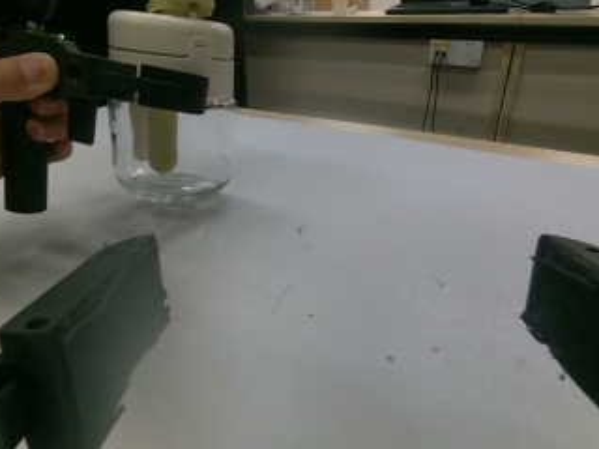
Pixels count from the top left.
(1) If I'm looking through this camera, how far away is the jar at (167, 141) (mm)? Answer in JSON.
Solution: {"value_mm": 264}
(2) What's the distance to pixel (311, 249) from the camera position (mm)? Answer in JSON.
Solution: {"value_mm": 262}
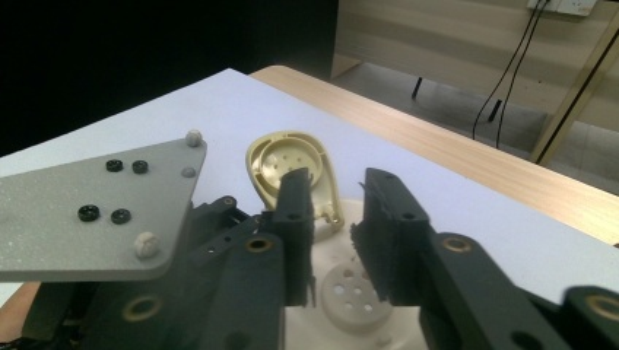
(3) If I'm looking through this camera, how far away is the round perforated insert at (351, 288) (mm)? Answer in JSON.
Solution: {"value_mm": 92}
(4) What's the distance to pixel (397, 146) from the camera position (mm)? Answer in JSON.
Solution: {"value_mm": 360}
